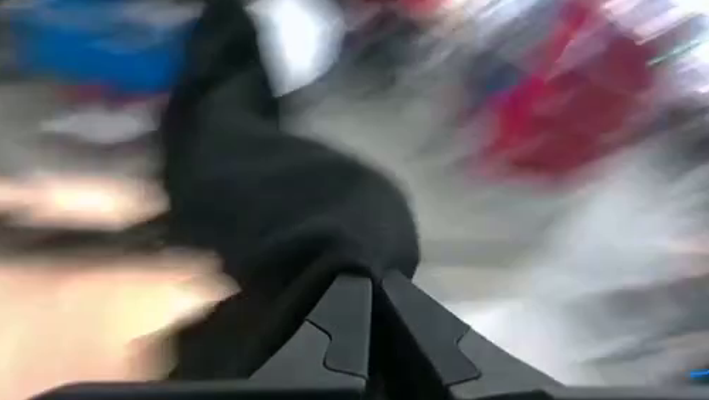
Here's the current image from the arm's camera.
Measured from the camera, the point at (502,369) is six centimetres away.
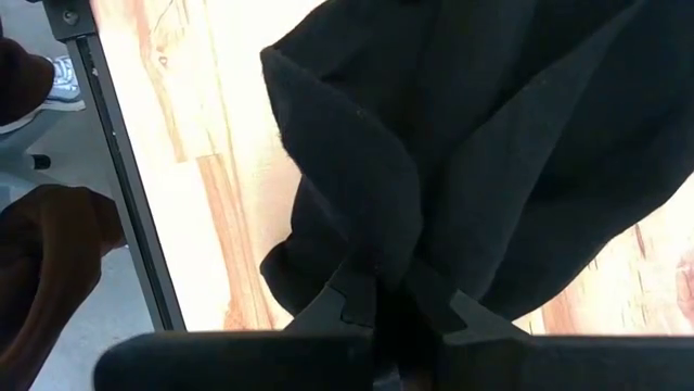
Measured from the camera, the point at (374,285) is eight centimetres away.
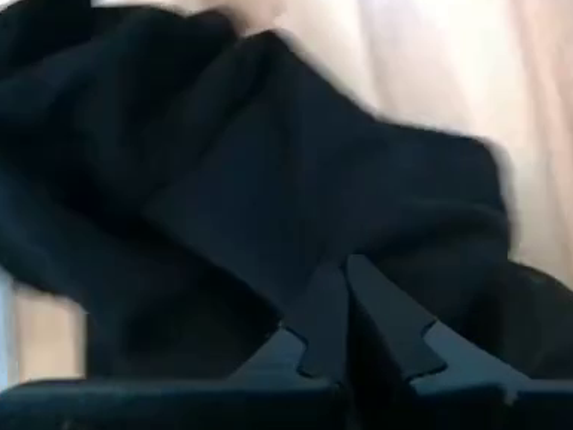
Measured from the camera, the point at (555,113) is twenty-two centimetres away.
